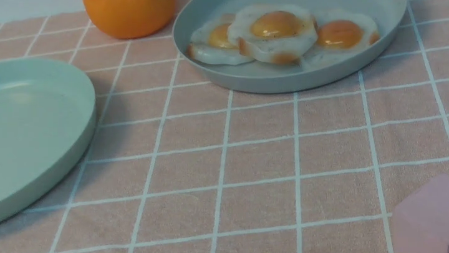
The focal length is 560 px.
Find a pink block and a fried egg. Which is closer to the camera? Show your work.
Pink block: pixel (444, 219), depth ≈ 25.5 cm
Fried egg: pixel (272, 35), depth ≈ 42.6 cm
Depths: 25.5 < 42.6
Answer: pink block
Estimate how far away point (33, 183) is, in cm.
34.7
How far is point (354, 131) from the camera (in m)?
0.362
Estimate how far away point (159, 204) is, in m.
0.342
